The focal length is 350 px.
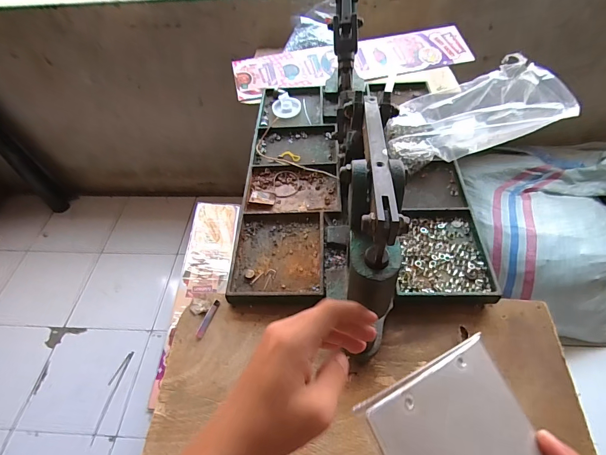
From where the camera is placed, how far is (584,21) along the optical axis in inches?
40.06

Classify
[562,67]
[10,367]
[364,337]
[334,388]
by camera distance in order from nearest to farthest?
1. [334,388]
2. [364,337]
3. [562,67]
4. [10,367]

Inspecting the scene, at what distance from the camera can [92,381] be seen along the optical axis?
3.871ft

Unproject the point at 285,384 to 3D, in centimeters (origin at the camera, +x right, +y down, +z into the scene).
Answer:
(-1.2, 10.5, 23.8)

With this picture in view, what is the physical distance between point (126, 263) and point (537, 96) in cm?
150.0

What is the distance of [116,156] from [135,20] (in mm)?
718

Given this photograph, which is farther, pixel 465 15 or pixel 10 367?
pixel 10 367

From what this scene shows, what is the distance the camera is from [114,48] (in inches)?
48.50

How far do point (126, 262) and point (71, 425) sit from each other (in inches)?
24.14

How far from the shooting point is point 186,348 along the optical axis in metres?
0.45

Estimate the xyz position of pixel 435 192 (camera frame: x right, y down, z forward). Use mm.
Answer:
(218, -58, 581)

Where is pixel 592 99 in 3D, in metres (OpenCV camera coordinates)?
(0.991, -0.439, 1.215)

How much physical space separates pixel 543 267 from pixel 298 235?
85.8 centimetres

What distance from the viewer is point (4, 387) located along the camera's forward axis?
1397 mm

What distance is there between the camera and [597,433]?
1.08m

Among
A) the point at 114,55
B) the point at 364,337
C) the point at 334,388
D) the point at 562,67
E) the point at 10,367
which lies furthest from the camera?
the point at 10,367

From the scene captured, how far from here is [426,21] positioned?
1.04 metres

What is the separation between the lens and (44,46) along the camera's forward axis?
1.23 metres

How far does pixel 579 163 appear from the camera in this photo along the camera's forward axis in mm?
1186

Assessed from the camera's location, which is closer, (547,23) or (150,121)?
(547,23)

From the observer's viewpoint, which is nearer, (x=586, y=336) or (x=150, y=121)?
(x=586, y=336)

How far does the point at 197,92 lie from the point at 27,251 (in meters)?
1.14

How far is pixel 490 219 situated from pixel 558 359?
0.76 m
